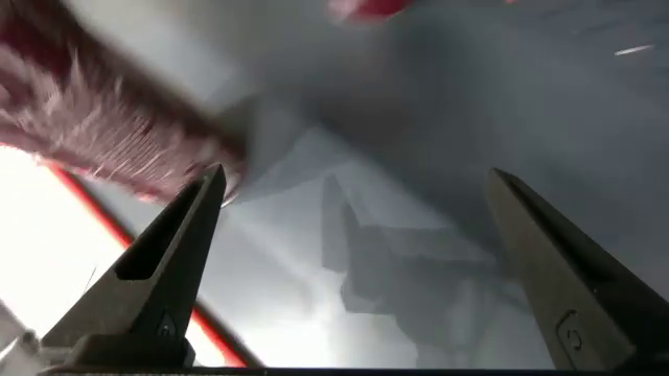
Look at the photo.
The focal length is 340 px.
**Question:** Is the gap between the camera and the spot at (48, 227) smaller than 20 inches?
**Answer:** Yes.

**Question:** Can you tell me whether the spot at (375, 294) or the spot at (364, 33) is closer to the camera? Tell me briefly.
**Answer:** That would be the spot at (375, 294).

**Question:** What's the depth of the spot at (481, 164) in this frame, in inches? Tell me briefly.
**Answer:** 9.8 inches, roughly.

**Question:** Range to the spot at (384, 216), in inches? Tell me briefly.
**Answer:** 9.6 inches from the camera.

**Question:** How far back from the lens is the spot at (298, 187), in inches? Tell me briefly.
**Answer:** The camera is 10.1 inches from the spot at (298, 187).

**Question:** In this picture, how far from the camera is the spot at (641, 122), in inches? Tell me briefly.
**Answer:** That's 9.6 inches.

